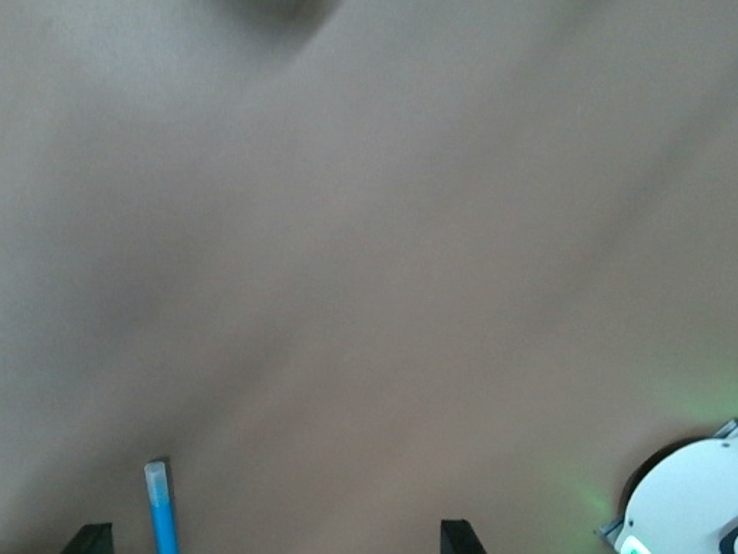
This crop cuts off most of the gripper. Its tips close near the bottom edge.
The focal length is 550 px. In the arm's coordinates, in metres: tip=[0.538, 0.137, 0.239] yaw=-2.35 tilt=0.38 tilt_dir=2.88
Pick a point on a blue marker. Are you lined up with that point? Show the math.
Blue marker: at (157, 470)
Spot straight below the gripper: (225, 269)
Offset right in the image ≈ -0.066 m
Offset up in the image ≈ -0.158 m
Image right, in the arm's axes = (cos(yaw), sin(yaw)) = (cos(-2.35), sin(-2.35)) = (-0.703, -0.711)
Image up, in the arm's axes = (-sin(yaw), cos(yaw)) = (0.711, -0.703)
Move = offset right · image right + offset up · image up = -0.066 · (-0.703, -0.711) + (-0.158) · (0.711, -0.703) = (-0.066, 0.158) m
New position = tip + move = (0.538, 0.137) + (-0.066, 0.158) = (0.472, 0.295) m
Length of the move = √((-0.066)² + 0.158²) = 0.171 m
Lined up (within 0.02 m)? 0.171 ≥ 0.02, so no
